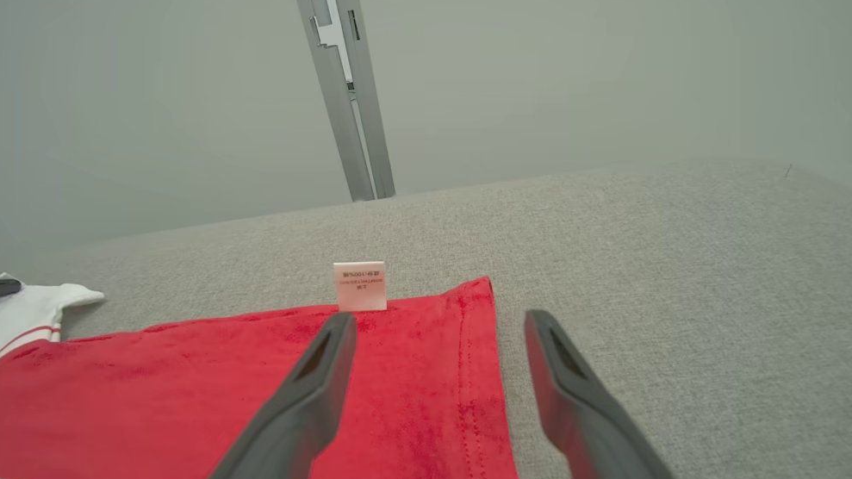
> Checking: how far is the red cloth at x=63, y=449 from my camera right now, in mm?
194 millimetres.
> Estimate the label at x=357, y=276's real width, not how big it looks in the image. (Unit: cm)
2.6 centimetres.
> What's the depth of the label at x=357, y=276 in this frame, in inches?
8.7 inches.
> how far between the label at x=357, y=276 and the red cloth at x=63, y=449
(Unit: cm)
16.1 centimetres.
